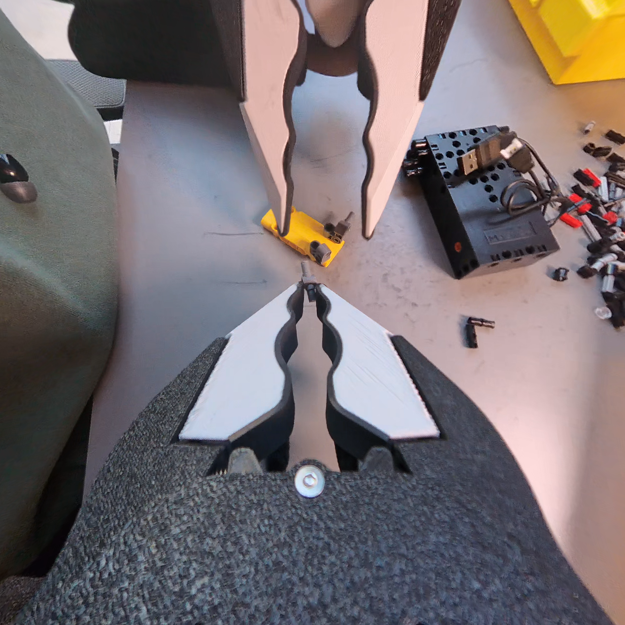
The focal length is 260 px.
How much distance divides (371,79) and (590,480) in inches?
9.76

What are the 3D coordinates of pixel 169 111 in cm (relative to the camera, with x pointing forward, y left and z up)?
(21.5, 11.7, 16.5)

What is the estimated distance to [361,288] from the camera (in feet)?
0.595

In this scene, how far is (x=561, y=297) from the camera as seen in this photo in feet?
0.607

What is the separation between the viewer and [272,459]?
0.493ft

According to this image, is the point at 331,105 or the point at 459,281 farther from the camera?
the point at 331,105

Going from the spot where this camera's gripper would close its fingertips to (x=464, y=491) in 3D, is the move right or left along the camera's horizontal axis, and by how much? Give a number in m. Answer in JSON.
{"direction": "right", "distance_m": 0.031}

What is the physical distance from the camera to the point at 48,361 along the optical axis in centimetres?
12.7

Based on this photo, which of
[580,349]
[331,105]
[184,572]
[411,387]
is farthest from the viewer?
[331,105]

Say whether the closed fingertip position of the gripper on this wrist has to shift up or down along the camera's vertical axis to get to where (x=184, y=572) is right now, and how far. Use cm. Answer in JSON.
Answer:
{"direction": "down", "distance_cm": 5.5}

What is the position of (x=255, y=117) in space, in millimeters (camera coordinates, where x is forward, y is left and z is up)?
(125, 27, 93)

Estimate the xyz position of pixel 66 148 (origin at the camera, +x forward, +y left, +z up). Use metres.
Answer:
(0.156, 0.146, 0.097)

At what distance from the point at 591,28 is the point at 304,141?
0.734 ft

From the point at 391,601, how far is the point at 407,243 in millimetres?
189

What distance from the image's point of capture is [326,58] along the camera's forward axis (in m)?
0.151

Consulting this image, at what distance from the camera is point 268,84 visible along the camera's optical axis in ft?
0.390

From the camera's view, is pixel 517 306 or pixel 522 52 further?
pixel 522 52

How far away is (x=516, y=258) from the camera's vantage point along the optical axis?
0.536ft

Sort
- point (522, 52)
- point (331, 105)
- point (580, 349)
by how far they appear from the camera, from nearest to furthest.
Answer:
point (580, 349), point (331, 105), point (522, 52)

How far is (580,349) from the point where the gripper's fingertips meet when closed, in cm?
18.5

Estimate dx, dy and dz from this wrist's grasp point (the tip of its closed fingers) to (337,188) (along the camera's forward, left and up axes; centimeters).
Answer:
(4.9, -1.9, 8.1)

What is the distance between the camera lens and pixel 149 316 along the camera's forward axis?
0.558ft

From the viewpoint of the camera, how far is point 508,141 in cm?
17.5

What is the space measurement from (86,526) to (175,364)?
4.82 inches

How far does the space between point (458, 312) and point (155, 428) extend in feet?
0.598

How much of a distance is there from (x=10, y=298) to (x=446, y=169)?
0.246 meters
